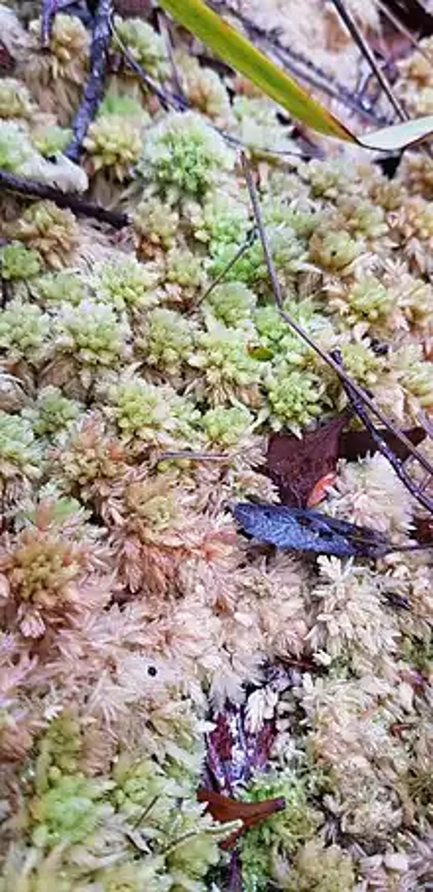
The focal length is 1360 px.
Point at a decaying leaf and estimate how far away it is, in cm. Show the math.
Pixel: (309, 530)
Opposite edges: (235, 514), (394, 550)
Span in the image = sqrt((394 - 235)**2 + (550 - 514)**2) = 163 px
Actual span ~ 3.4 cm
Depth = focal length * actual span / span in the image = 1360 * 3.4 / 163 = 28.4 cm
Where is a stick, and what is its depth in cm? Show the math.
Pixel: (229, 264)
Opposite edges: (197, 304), (254, 227)
Span in the image = sqrt((254 - 197)**2 + (304 - 227)**2) = 96 px
Actual span ~ 2.2 cm
Depth = focal length * actual span / span in the image = 1360 * 2.2 / 96 = 31.2 cm
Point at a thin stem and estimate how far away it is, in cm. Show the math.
Pixel: (170, 50)
Opposite edges: (160, 10), (182, 95)
Span in the image = sqrt((182 - 160)**2 + (95 - 10)**2) = 88 px
Actual span ~ 2.2 cm
Depth = focal length * actual span / span in the image = 1360 * 2.2 / 88 = 34.0 cm
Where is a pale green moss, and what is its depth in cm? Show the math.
Pixel: (184, 154)
Opposite edges: (144, 148), (233, 162)
Span in the image = sqrt((233 - 144)**2 + (162 - 148)**2) = 90 px
Actual span ~ 2.1 cm
Depth = focal length * actual span / span in the image = 1360 * 2.1 / 90 = 31.7 cm
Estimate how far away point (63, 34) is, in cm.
31.8
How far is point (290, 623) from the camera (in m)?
0.280
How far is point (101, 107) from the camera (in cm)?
32.3
